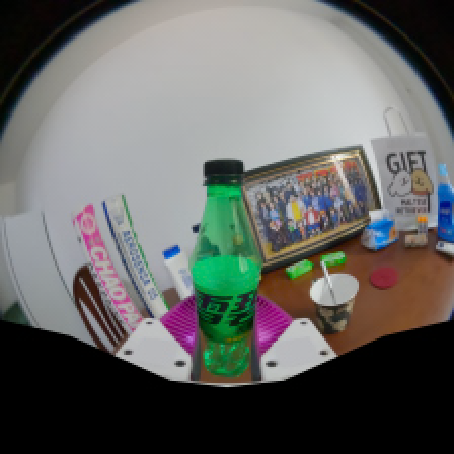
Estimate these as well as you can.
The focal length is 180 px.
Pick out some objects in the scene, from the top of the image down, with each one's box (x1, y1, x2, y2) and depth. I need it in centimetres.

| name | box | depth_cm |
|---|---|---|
| framed group photo | [243, 146, 381, 272] | 58.8 |
| white bottle | [162, 245, 193, 300] | 47.8 |
| green small box | [320, 251, 347, 268] | 46.2 |
| green small box | [286, 259, 314, 280] | 50.6 |
| brown wooden chair | [73, 266, 128, 353] | 59.2 |
| patterned paper cup | [310, 274, 359, 334] | 23.0 |

